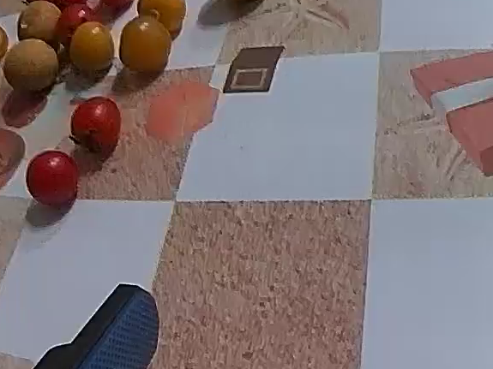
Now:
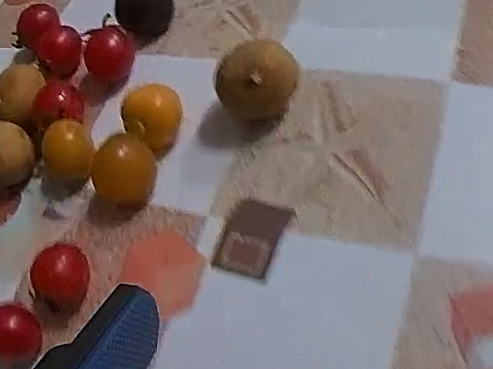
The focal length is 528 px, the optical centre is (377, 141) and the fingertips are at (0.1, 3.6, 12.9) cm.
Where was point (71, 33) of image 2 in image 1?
out of view
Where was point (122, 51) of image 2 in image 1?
out of view
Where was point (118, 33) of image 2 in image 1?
out of view
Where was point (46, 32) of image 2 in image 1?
out of view
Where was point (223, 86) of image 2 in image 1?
out of view
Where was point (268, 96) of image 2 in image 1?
out of view
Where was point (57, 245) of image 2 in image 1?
[95, 97]
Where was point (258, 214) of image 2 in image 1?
[256, 54]
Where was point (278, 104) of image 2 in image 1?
out of view
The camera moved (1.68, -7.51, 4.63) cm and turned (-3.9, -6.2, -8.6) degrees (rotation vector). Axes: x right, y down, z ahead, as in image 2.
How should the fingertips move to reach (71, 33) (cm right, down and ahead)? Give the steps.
Match in image 1: out of view, so can't triangulate
Estimated depth ≈ 19.3 cm
Right of the camera ≈ -12.9 cm
Down from the camera ≈ -4.6 cm
From the fingertips = (right, down, depth) - fingertips = (-12.9, -4.6, 19.3) - (0.1, 3.6, 12.9) = (-13.0, -8.2, 6.4) cm
Between the fingers? no
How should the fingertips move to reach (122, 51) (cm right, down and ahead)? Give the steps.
Match in image 1: out of view, so can't triangulate
Estimated depth ≈ 18.4 cm
Right of the camera ≈ -9.8 cm
Down from the camera ≈ -3.5 cm
From the fingertips = (right, down, depth) - fingertips = (-9.8, -3.5, 18.4) - (0.1, 3.6, 12.9) = (-9.9, -7.1, 5.5) cm
Between the fingers? no
